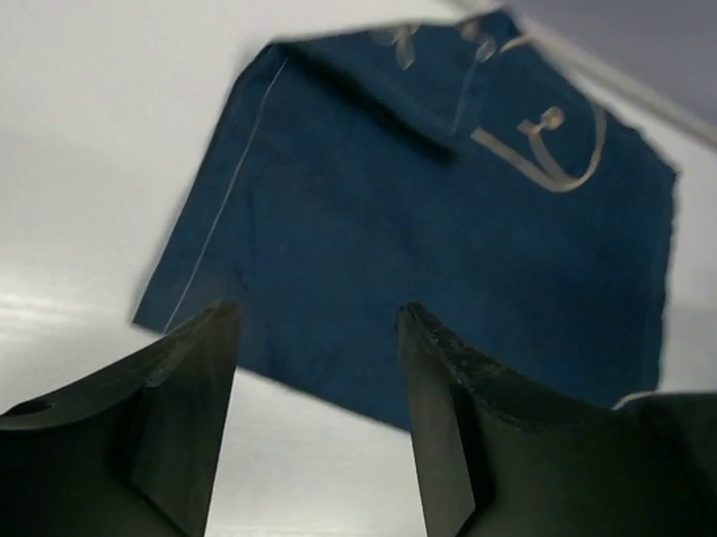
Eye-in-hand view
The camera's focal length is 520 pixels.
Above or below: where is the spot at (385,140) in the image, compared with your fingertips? above
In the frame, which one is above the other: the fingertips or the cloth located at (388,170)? the cloth located at (388,170)
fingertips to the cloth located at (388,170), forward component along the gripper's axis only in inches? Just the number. 7.8
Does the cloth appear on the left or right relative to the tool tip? right
